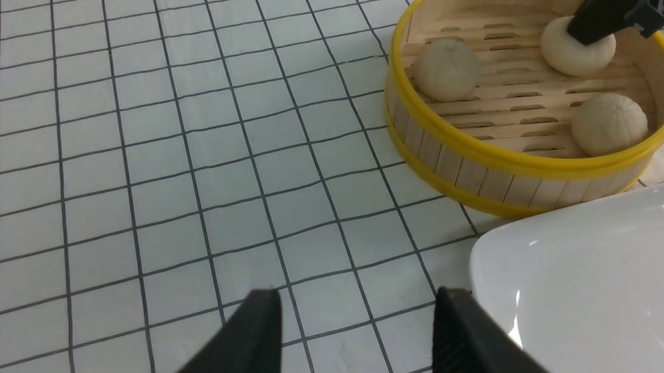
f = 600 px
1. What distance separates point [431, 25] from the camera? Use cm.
53.2 centimetres
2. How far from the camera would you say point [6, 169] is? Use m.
0.470 metres
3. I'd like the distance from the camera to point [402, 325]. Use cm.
40.8 centimetres
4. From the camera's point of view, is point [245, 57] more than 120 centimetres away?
no
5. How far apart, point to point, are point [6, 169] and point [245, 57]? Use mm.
216 millimetres
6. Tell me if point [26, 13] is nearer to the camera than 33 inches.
yes
